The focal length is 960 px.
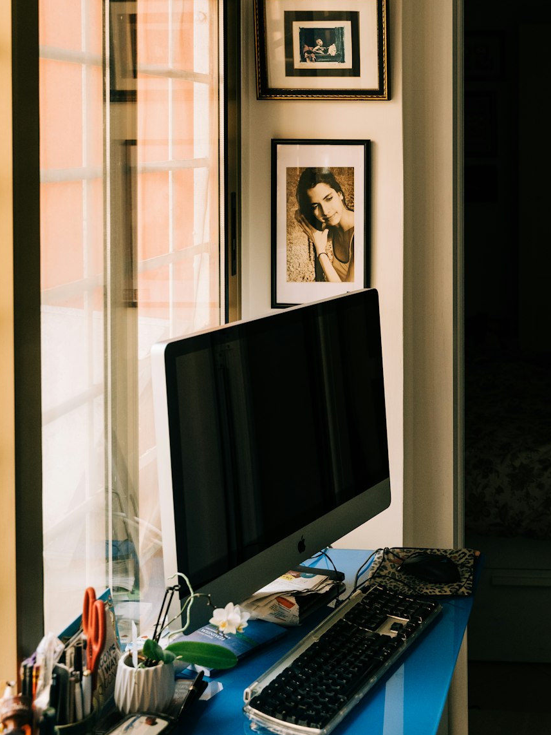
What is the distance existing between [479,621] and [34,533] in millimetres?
2048

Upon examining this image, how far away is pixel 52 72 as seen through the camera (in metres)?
1.37

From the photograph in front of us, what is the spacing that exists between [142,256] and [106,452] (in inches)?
14.4

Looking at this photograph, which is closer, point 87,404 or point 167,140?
point 87,404

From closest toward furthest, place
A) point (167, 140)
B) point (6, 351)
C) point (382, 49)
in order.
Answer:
point (6, 351)
point (167, 140)
point (382, 49)

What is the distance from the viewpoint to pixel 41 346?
1337mm

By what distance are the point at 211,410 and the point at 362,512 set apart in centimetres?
54

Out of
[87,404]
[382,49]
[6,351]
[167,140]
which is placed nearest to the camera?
[6,351]

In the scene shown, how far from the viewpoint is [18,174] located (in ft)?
4.00

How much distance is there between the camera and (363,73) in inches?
86.0

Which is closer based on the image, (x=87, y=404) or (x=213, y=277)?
(x=87, y=404)

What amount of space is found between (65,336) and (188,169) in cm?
67

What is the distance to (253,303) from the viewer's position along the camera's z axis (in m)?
2.33

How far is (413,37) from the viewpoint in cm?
223

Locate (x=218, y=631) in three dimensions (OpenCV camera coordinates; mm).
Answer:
(-93, 429, 1562)

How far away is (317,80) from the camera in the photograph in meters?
2.20

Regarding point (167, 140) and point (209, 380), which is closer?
point (209, 380)

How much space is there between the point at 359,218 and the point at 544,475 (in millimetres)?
1236

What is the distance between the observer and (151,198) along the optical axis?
1739 millimetres

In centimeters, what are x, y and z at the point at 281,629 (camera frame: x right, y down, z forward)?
(1, 44, 160)

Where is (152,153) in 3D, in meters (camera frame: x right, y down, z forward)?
(-0.22, -0.39, 1.74)

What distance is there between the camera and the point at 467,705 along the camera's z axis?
2.46 meters

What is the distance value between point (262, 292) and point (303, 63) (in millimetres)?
534
